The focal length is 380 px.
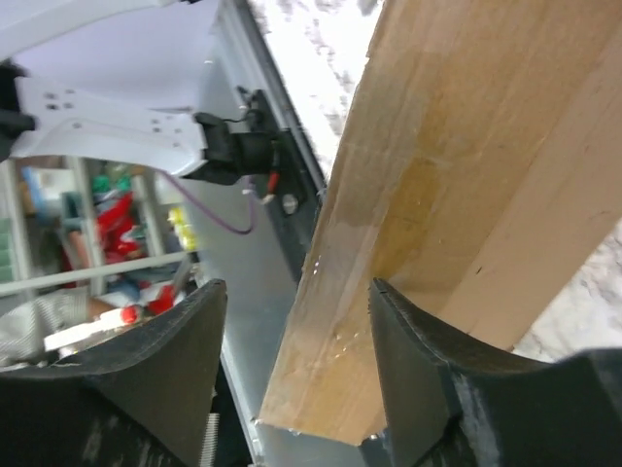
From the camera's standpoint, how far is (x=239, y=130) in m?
0.67

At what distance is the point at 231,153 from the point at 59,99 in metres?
0.21

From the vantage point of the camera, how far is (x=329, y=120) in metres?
0.47

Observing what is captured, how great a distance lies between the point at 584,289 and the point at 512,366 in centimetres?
25.7

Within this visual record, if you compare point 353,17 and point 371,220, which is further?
point 353,17

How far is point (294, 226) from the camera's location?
0.58 m

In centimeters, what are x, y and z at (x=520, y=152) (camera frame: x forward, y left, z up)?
(13.3, -7.3, 2.9)

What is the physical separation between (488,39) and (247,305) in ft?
2.34

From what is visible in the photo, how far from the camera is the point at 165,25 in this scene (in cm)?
64.7

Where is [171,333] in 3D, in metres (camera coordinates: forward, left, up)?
(0.097, 0.036, -0.025)

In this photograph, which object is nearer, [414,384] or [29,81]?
[414,384]

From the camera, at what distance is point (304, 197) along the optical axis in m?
0.54

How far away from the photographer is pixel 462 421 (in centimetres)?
6.2

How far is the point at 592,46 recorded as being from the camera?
4.61 inches

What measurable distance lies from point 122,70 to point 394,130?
0.73 metres

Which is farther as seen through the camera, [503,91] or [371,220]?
[371,220]

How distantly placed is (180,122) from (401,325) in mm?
427

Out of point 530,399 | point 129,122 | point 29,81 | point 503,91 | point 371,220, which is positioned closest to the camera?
point 530,399

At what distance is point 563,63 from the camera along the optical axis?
119mm

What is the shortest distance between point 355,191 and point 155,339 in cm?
8.1

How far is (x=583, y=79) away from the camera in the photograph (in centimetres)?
12.2

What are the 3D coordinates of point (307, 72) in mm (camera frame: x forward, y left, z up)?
(494, 8, 211)

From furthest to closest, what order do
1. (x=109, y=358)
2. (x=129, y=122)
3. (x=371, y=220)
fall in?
1. (x=129, y=122)
2. (x=371, y=220)
3. (x=109, y=358)
